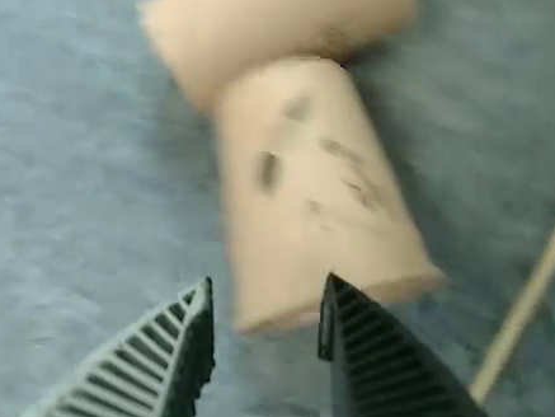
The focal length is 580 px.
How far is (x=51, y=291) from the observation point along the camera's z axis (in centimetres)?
22.6

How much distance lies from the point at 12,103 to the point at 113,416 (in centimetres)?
18.8

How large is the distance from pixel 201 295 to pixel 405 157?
5.21 inches

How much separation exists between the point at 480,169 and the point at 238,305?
0.366ft

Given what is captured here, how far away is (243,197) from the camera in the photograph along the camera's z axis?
0.19m

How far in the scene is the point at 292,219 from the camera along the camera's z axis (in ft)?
0.57

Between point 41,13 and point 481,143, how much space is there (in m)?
0.19

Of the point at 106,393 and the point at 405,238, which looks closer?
the point at 106,393

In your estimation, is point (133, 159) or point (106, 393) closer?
point (106, 393)

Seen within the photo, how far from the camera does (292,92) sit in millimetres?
191

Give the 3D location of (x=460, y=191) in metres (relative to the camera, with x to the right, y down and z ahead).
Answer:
(0.071, -0.007, 0.225)

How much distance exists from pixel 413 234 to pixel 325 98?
0.175 feet

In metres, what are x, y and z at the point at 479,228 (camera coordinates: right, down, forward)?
(0.077, 0.007, 0.222)

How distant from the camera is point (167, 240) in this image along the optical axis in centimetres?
22.5

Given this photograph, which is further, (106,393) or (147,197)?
(147,197)

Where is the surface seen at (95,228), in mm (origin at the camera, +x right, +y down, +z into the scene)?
(-72, 8, 227)

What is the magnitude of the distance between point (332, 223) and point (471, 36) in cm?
10.9

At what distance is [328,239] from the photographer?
0.17 meters

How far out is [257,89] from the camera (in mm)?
192

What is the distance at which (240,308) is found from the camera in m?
0.18

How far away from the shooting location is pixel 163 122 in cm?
23.0
